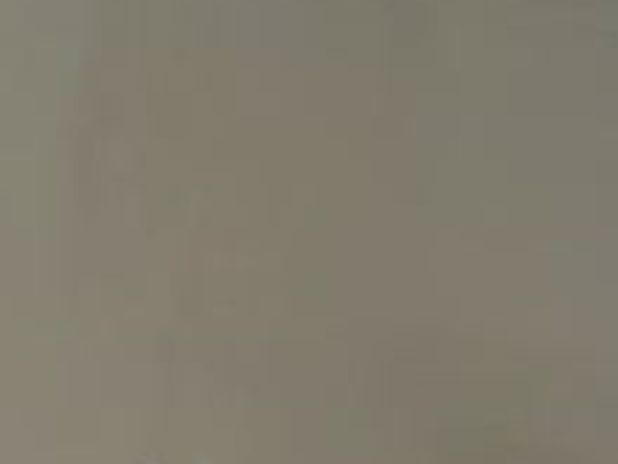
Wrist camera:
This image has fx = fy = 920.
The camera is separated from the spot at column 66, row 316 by 42.2 centimeters.
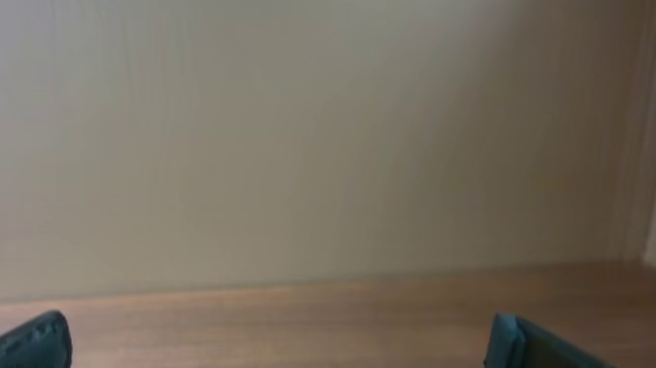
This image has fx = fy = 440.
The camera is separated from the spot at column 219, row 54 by 58.9 centimeters.
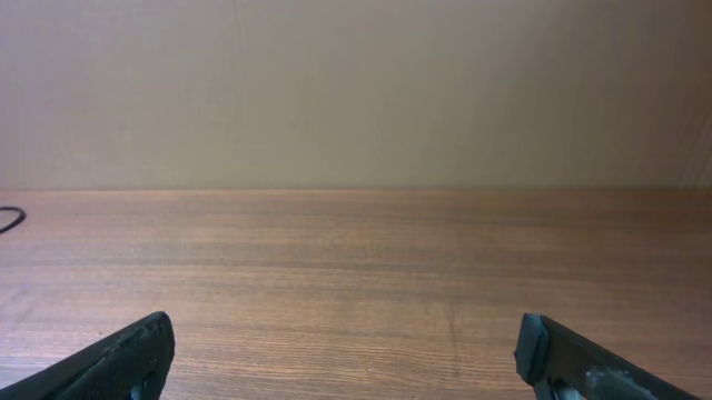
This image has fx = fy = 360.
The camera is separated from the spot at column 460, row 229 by 50.2 centimeters.
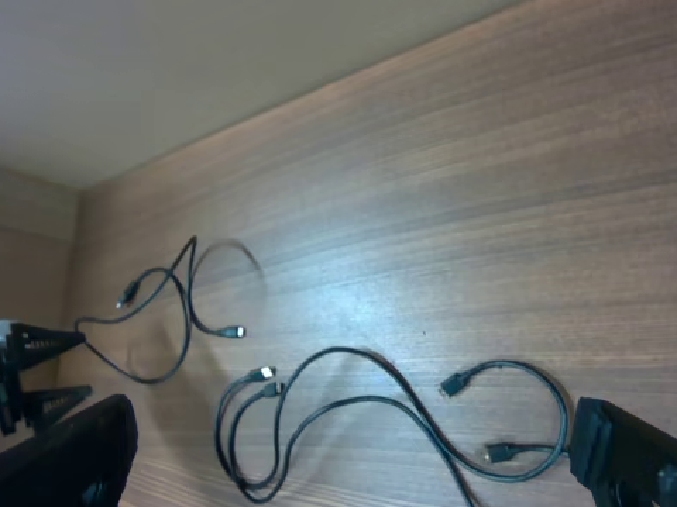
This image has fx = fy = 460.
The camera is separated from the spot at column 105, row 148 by 81.2 centimeters.
